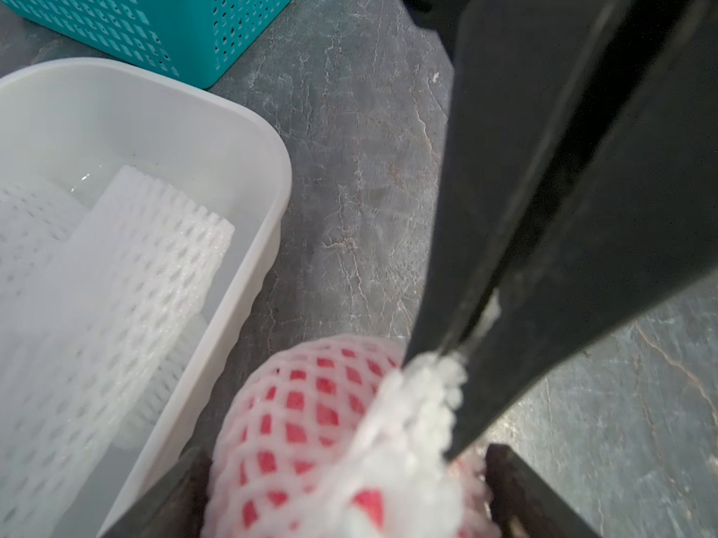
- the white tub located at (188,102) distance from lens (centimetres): 18.4
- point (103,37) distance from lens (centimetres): 25.1
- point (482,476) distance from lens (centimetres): 9.2
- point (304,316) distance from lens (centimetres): 20.6
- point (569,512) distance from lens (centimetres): 7.0
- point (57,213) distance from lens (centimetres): 18.0
